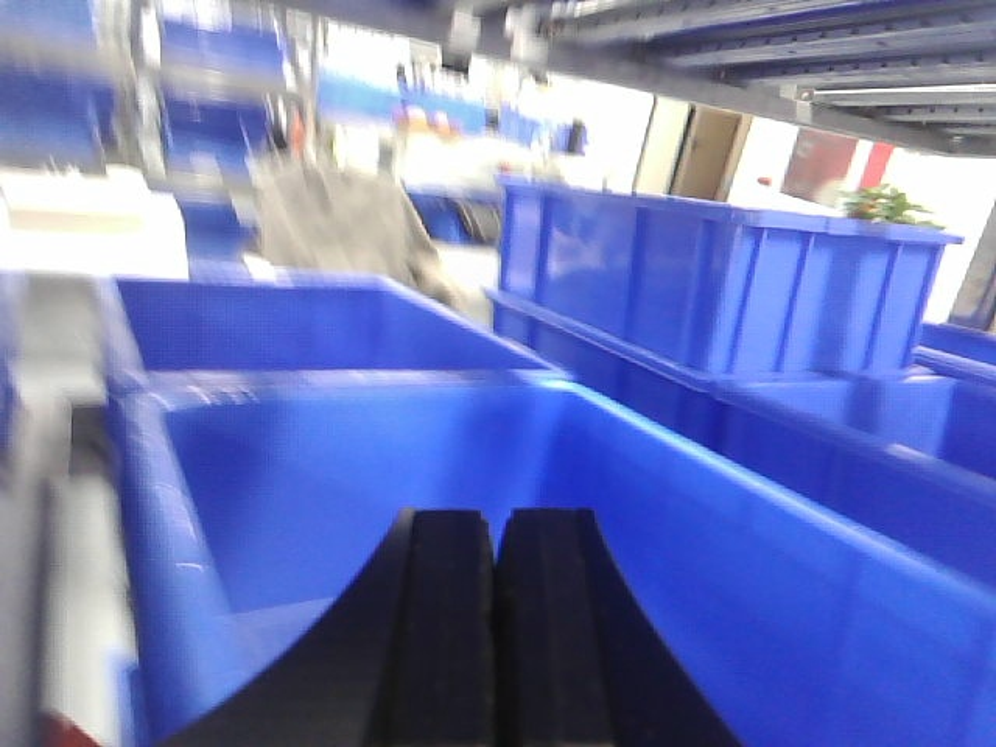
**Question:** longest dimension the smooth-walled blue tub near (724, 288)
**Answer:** 49 cm

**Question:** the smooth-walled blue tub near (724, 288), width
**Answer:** 15 cm

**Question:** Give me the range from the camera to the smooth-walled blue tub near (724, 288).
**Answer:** 69 cm

